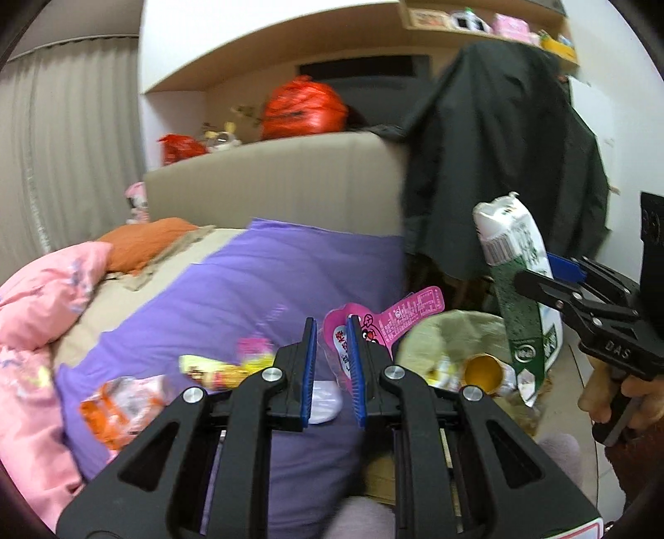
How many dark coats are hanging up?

Just one

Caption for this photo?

Gripper facing a cluttered bed

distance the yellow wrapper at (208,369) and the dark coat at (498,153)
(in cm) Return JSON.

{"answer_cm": 74.2}

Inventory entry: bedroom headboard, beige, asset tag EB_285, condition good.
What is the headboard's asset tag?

The headboard's asset tag is EB_285.

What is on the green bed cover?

The bed cover is purple, not green, and there are colorful wrappers and packages on it.

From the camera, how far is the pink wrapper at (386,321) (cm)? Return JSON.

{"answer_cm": 14.2}

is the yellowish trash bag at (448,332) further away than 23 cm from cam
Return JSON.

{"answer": true}

